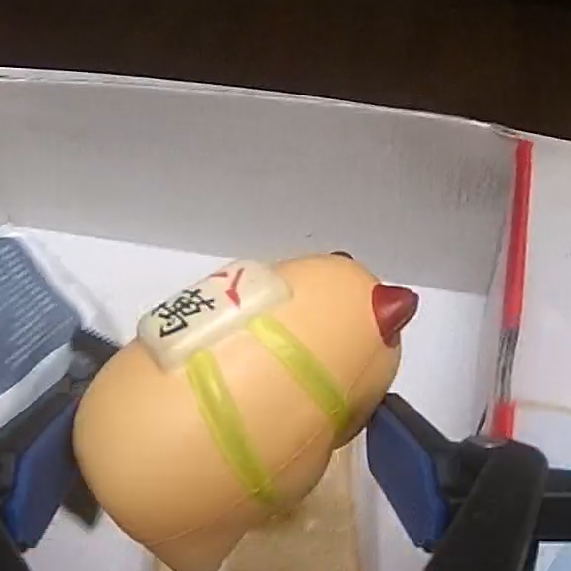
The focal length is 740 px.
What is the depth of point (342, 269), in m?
0.137
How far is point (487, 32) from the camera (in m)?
1.666
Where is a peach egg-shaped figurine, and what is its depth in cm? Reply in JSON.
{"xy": [221, 414], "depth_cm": 11.9}
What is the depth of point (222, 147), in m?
0.332
